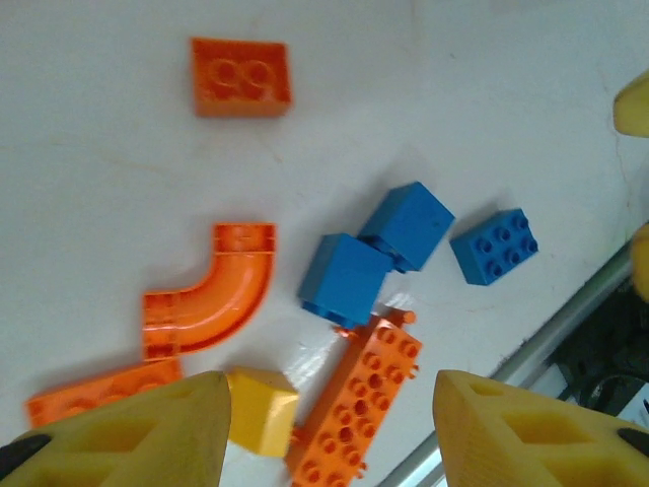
Prompt: Working rightmost-first in the camera view, which should be grasped before the other, the blue brick at (x=497, y=246) or the blue four-stud lego at (x=343, y=279)?
Response: the blue brick

Prompt: After a horizontal flip of the picture, which one should I tell a viewer is the rightmost, the blue four-stud lego at (x=343, y=279) or the small orange brick at (x=241, y=76)?
Response: the small orange brick

Prompt: Viewing this photo on a small screen that starts at the top and scrolls down, which of the small orange brick at (x=241, y=76) or the blue four-stud lego at (x=343, y=279) comes into view last?
Response: the blue four-stud lego

Prompt: If this photo were mirrored left-to-right, would the small orange brick at (x=241, y=76) appear on the right or left of the blue brick at (x=497, y=246)?
Response: right

